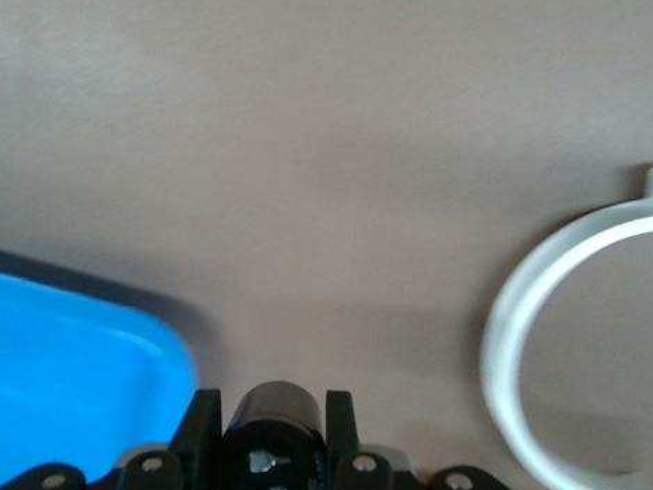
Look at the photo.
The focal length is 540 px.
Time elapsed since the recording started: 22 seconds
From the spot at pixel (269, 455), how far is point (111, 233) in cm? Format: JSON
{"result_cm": 17.6}
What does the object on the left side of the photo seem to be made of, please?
Smooth plastic
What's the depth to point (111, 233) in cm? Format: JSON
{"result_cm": 27.1}
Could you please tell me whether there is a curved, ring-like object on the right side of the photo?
Yes, there is.
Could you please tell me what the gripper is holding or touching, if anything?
The gripper does not appear to be holding anything.
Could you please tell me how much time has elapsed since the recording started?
22 seconds
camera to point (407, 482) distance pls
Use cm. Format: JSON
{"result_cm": 12.2}
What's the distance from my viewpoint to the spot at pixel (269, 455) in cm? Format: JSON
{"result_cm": 13.5}
